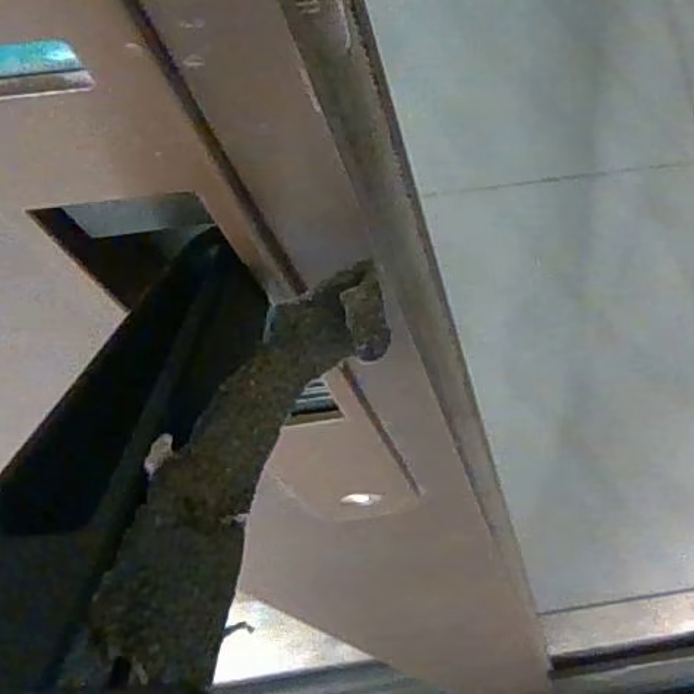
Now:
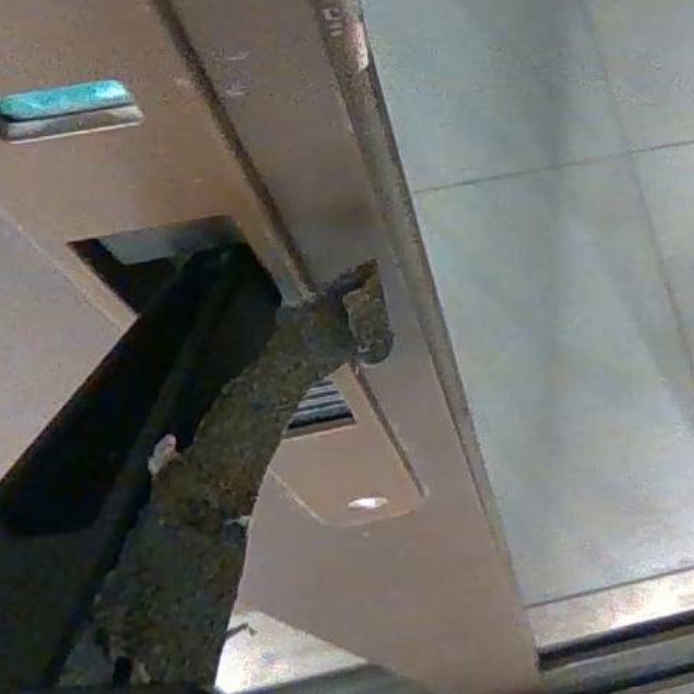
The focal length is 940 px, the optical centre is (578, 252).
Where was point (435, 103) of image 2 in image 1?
[518, 100]
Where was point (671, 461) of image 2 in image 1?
out of view
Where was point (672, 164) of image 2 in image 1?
out of view
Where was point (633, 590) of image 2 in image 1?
out of view
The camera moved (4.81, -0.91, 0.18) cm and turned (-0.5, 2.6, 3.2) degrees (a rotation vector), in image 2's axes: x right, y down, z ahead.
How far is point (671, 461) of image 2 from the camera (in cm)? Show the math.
Same point in image 1: out of view, so can't triangulate
Estimated depth ~ 120.7 cm
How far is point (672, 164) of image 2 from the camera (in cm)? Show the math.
Same point in image 1: out of view, so can't triangulate
Estimated depth ~ 137.9 cm
